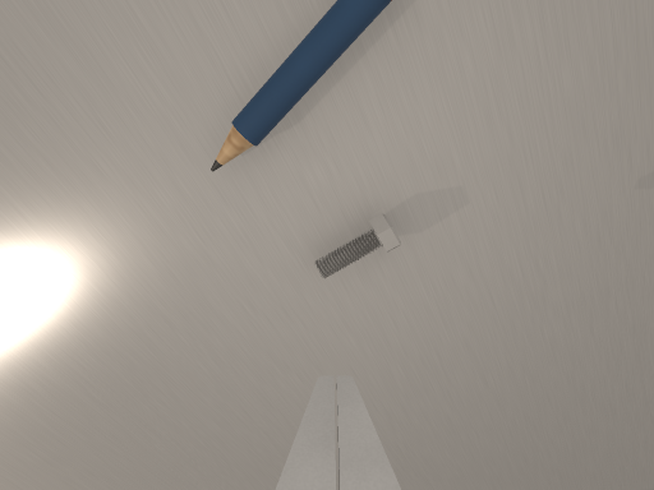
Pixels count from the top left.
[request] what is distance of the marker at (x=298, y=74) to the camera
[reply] Approx. 12.1 centimeters.
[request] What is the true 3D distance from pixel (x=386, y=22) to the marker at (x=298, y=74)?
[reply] Approx. 4.7 centimeters.
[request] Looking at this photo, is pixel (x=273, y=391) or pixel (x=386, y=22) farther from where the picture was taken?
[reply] Pixel (x=273, y=391).
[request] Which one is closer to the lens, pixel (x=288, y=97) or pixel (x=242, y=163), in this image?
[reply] Pixel (x=288, y=97).
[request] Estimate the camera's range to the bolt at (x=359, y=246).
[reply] Approx. 15.5 centimeters.
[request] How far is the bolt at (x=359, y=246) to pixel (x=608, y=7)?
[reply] Approx. 15.2 centimeters.
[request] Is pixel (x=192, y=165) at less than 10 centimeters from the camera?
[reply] No.
